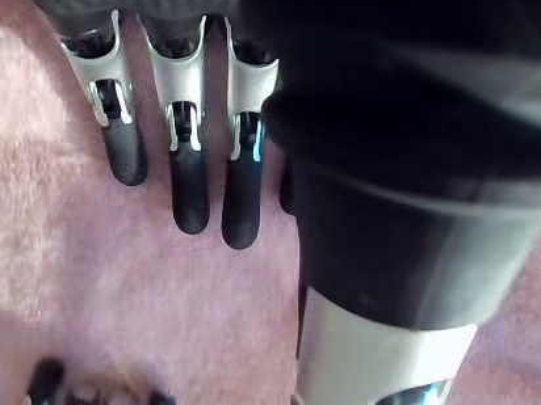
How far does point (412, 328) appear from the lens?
6.3cm

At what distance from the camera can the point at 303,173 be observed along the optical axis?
0.220ft

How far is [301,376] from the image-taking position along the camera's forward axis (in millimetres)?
92

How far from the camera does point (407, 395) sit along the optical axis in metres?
0.074

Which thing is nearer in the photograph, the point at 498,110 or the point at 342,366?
the point at 498,110

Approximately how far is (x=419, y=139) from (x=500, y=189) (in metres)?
0.014

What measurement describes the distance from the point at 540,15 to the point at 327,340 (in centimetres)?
6.1

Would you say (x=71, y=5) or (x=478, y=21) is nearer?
(x=478, y=21)

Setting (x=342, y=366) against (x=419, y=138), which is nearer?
(x=419, y=138)

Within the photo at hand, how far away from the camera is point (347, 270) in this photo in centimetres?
6.4

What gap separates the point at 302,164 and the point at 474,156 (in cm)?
2.5

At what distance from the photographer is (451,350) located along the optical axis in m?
0.071

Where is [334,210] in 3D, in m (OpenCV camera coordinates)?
(0.010, 0.001, 0.062)

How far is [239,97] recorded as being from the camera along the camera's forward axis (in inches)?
5.90

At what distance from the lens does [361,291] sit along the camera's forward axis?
63 millimetres

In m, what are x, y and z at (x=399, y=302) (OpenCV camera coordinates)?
(0.019, 0.015, 0.060)

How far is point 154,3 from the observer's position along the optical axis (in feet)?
0.284

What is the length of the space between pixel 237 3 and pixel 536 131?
5.9 cm

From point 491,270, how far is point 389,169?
29 mm

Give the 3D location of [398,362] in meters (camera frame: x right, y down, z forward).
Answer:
(0.022, 0.028, 0.069)

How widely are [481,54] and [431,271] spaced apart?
0.029 m
